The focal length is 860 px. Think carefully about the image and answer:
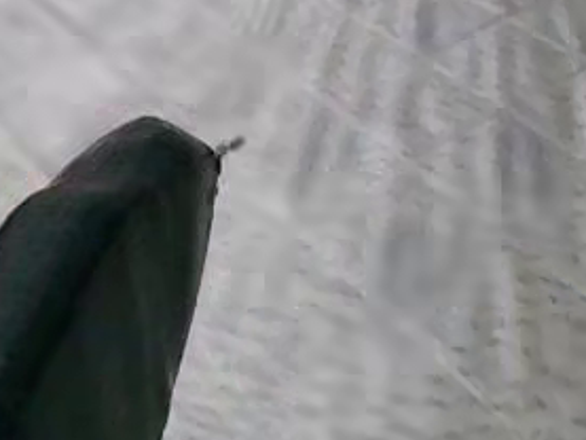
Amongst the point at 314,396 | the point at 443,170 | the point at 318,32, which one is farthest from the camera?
the point at 318,32

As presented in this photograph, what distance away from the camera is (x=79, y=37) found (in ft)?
2.449

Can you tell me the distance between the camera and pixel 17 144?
2.129 ft

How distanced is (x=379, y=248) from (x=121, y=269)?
1.516 feet

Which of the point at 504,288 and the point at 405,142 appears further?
the point at 405,142

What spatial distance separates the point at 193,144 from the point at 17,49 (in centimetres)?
69.5

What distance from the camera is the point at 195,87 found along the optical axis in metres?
0.674

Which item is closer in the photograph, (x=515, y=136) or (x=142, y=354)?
(x=142, y=354)

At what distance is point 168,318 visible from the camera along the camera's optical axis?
0.292ft

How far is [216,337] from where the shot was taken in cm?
49.9

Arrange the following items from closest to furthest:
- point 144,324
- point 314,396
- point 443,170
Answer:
1. point 144,324
2. point 314,396
3. point 443,170

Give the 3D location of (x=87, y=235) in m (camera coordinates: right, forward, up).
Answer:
(-0.016, 0.073, -0.001)

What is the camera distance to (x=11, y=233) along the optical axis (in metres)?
0.074

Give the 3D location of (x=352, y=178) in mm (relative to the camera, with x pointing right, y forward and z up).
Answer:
(40, 581, 28)

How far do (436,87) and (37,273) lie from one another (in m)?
0.597

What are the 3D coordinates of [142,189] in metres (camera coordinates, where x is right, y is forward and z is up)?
(-0.013, 0.080, 0.003)

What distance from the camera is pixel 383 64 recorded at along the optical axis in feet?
2.207

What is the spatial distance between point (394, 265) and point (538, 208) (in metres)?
0.105

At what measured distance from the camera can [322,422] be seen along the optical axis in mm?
453

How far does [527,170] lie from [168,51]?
1.039 feet

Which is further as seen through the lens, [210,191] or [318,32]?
[318,32]

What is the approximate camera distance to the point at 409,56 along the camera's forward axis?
0.676 meters
